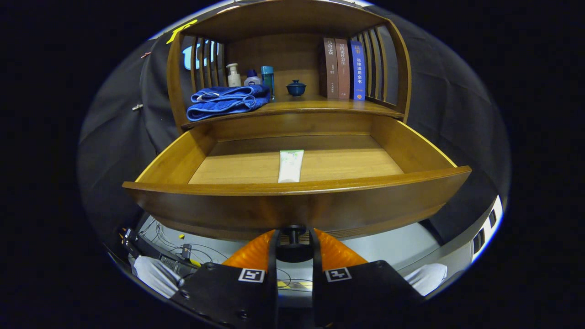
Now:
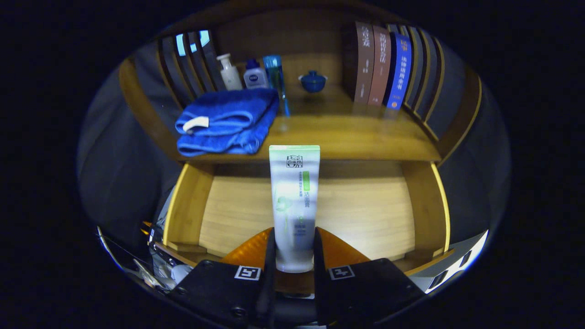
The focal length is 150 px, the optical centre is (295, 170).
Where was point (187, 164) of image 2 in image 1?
[188, 132]
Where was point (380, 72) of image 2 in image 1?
[343, 72]
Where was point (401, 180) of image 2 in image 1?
[379, 150]
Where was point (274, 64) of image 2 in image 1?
[268, 71]
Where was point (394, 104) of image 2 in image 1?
[359, 96]
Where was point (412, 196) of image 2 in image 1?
[395, 157]
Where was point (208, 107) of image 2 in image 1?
[218, 91]
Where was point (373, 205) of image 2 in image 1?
[359, 165]
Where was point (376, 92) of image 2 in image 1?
[343, 87]
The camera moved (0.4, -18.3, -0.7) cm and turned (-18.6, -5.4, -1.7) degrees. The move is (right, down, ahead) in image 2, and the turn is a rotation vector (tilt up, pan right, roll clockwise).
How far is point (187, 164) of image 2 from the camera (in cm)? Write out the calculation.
Same point in image 1: (188, 132)
Lens distortion: too large to triangulate
Estimated depth ~ 25.3 cm
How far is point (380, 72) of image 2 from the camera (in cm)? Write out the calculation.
Same point in image 1: (343, 72)
Lens distortion: too large to triangulate
Estimated depth ~ 19.9 cm
